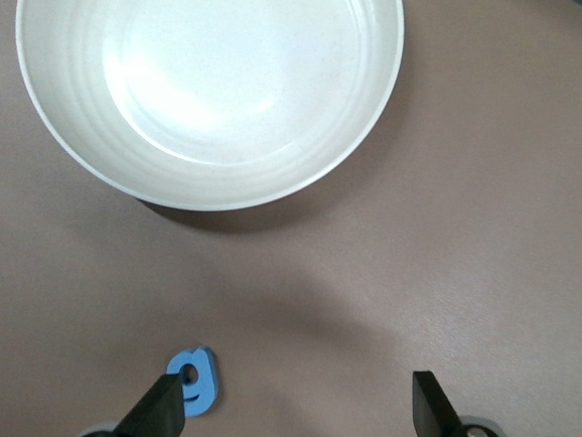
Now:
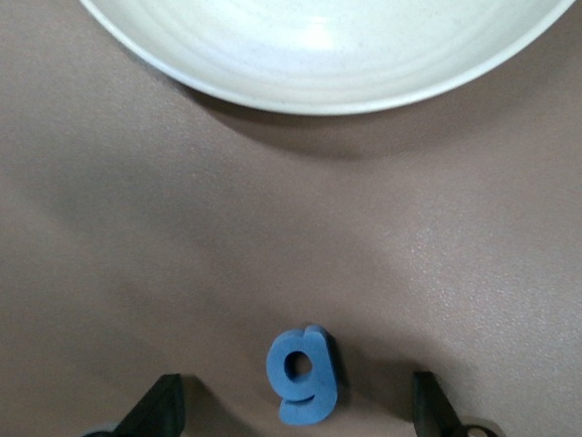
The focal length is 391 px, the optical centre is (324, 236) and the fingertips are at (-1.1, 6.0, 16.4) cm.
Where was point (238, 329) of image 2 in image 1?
[149, 347]
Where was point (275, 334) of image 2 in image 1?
[175, 351]
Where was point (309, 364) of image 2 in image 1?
[196, 373]
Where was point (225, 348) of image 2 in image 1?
[139, 361]
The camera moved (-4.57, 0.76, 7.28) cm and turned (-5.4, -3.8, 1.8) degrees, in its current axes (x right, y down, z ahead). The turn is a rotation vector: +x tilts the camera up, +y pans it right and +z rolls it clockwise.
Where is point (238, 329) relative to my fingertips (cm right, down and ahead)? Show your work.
In image 1: (149, 347)
Lens distortion: small
With the camera's turn undone = (149, 347) rotated by (5.4, 3.8, -1.8) degrees = (186, 310)
Shift in x = 186 - 238 = -52 px
Pixels from centre = 186 - 324 = -138 px
Depth = (focal length * move right - pixels from centre * move ahead) / shift = (391 * (-4.57) - (-138) * 7.28) / (-52) = (-1786.87 - (-1004.64)) / (-52) = -782.23 / (-52) = 15.0 cm
Right of the camera = (x - centre x) * depth / focal length = (238 - 324) * 15.0 / 391 = -3.3 cm
Down from the camera = (y - centre y) * depth / focal length = (329 - 236) * 15.0 / 391 = 3.6 cm
From the fingertips = (right, down, depth) - fingertips = (-3.3, 3.6, 15.0) - (-1.1, 6.0, 16.4) = (-2.2, -2.4, -1.4) cm
If I closed now, would that point be between the fingertips? no
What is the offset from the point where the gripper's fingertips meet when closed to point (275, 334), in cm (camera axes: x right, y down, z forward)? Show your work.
In image 1: (175, 351)
Lens distortion: small
With the camera's turn undone = (175, 351) rotated by (5.4, 3.8, -1.8) degrees = (210, 314)
Shift in x = 210 - 275 = -65 px
Pixels from centre = 210 - 324 = -114 px
Depth = (focal length * move right - pixels from centre * move ahead) / shift = (391 * (-4.57) - (-114) * 7.28) / (-65) = (-1786.87 - (-829.92)) / (-65) = -956.95 / (-65) = 14.7 cm
Right of the camera = (x - centre x) * depth / focal length = (275 - 324) * 14.7 / 391 = -1.8 cm
Down from the camera = (y - centre y) * depth / focal length = (334 - 236) * 14.7 / 391 = 3.7 cm
From the fingertips = (right, down, depth) - fingertips = (-1.8, 3.7, 14.7) - (-1.1, 6.0, 16.4) = (-0.7, -2.3, -1.7) cm
If I closed now, would that point be between the fingertips? no
